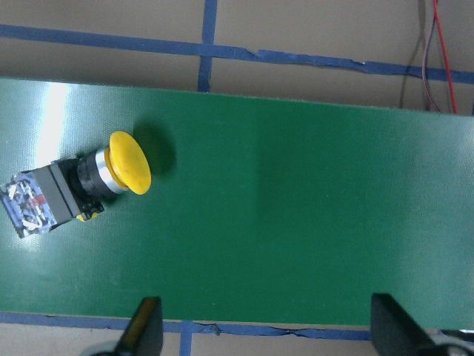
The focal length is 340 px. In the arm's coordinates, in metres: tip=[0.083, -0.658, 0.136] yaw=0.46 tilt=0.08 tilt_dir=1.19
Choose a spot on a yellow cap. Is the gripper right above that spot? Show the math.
Yellow cap: at (129, 162)
Spot straight below the gripper: (250, 258)
Error right in the image ≈ -0.070 m
Error up in the image ≈ 0.065 m
Image right, in the arm's axes = (cos(yaw), sin(yaw)) = (cos(0.46), sin(0.46)) = (0.896, 0.444)
Image up, in the arm's axes = (-sin(yaw), cos(yaw)) = (-0.444, 0.896)
Move = error right · image right + error up · image up = -0.070 · (0.896, 0.444) + 0.065 · (-0.444, 0.896) = (-0.092, 0.027) m
Target = tip + move = (0.083, -0.658) + (-0.092, 0.027) = (-0.009, -0.631) m
Length of the move = √((-0.092)² + 0.027²) = 0.096 m
Lined up (within 0.02 m)? 0.096 ≥ 0.02, so no
